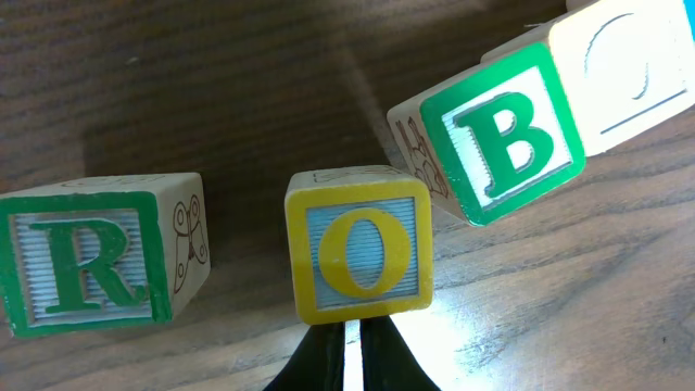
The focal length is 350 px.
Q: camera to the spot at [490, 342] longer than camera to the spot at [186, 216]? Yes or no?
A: Yes.
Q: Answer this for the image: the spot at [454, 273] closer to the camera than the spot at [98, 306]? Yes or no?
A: No.
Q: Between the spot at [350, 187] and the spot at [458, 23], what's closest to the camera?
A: The spot at [350, 187].
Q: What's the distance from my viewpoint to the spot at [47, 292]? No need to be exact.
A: 7 centimetres.
